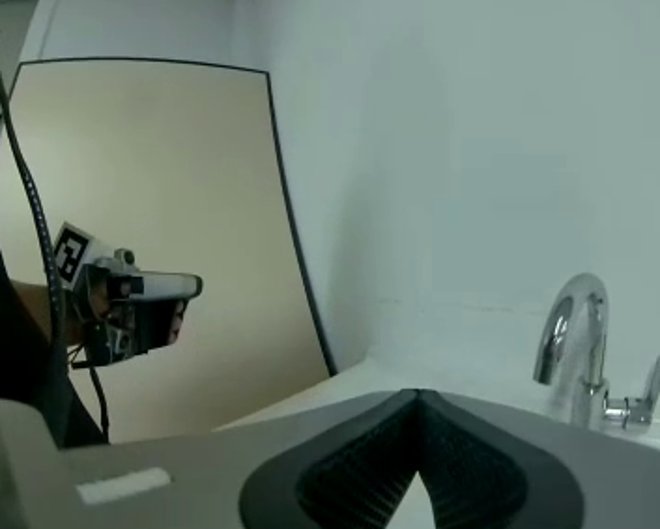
Which of the surface at (617, 316) and the surface at (344, 324) is at the front, depth-wise?
Answer: the surface at (617, 316)
Give the pixel coordinates of a tap. Answer 'missing' if you can't see it.
Answer: (595, 343)
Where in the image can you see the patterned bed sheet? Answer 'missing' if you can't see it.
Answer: missing
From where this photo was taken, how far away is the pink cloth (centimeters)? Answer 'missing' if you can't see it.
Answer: missing
